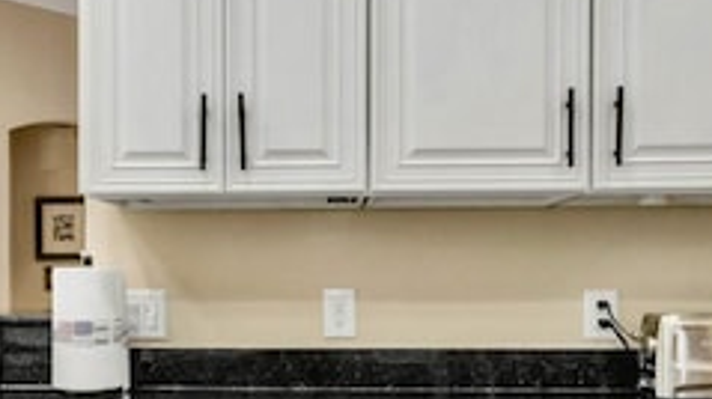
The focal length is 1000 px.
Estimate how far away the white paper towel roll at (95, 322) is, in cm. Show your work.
Endpoints: (88, 264), (90, 394)
Real span ≈ 29.1 cm
Span in pixels = √((90 − 88)² + (394 − 264)²) = 130 px
Distance = focal length × real span ÷ span in pixels = 1000 × 29.1 ÷ 130 = 223.8 cm
